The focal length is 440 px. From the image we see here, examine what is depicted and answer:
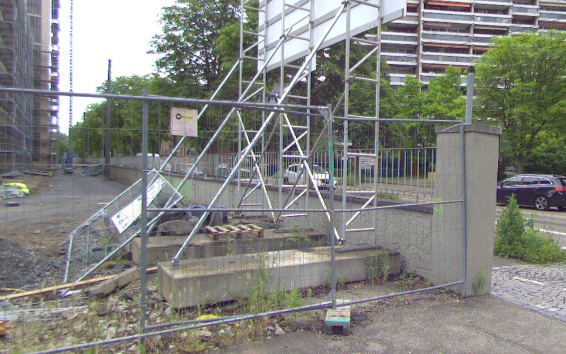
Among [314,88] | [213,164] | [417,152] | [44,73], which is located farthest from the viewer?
[44,73]

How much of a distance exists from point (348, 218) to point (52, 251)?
4.83 m

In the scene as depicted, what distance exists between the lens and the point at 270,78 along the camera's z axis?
1873 centimetres

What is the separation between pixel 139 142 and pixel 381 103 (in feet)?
123

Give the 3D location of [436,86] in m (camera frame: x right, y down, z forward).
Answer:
(17.52, -9.93, 48.34)

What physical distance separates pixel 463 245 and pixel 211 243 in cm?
365

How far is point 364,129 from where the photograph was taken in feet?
140

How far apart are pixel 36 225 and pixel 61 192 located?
39.4ft

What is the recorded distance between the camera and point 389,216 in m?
6.18

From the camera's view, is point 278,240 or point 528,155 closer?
point 278,240

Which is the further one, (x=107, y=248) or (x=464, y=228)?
(x=107, y=248)

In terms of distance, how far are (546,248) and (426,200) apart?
3.70 metres

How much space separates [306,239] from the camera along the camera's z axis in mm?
7362

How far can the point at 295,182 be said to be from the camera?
7.86 metres

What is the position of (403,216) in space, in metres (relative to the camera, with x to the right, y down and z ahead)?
(1.67, 0.52, 5.90)

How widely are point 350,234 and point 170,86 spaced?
21.7 metres

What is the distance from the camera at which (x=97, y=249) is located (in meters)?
6.70

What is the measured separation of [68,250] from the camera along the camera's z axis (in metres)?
7.42

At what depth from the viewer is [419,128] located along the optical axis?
48730mm

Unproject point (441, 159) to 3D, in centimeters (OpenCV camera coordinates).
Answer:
(195, -20, 519)

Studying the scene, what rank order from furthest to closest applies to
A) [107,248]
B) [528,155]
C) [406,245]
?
[528,155]
[107,248]
[406,245]

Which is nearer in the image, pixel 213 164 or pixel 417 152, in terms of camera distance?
pixel 417 152

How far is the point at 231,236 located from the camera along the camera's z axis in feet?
22.7
